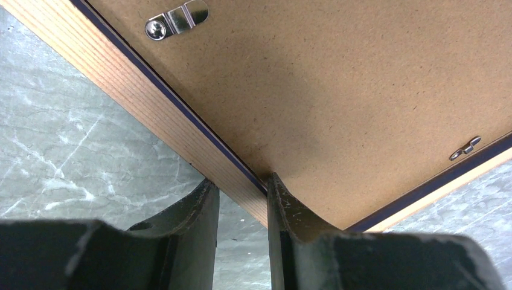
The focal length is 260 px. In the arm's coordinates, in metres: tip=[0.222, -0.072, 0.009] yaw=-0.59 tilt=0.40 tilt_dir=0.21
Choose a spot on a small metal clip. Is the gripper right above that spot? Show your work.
Small metal clip: pixel (466, 148)
Spot straight below the gripper: (244, 177)
Offset right in the image ≈ 0.155 m
Offset up in the image ≈ -0.002 m
Image right, in the arm's axes = (cos(yaw), sin(yaw)) = (cos(-0.59), sin(-0.59)) = (0.831, -0.556)
Image up, in the arm's axes = (-sin(yaw), cos(yaw)) = (0.556, 0.831)
Move = offset right * image right + offset up * image up = 0.155 * (0.831, -0.556) + (-0.002) * (0.556, 0.831) = (0.128, -0.088) m
Target = tip + move = (0.222, -0.072) + (0.128, -0.088) = (0.350, -0.160) m
Length of the move = sqrt(0.128^2 + (-0.088)^2) = 0.155 m
Lined up (within 0.02 m)? 0.155 >= 0.02, so no
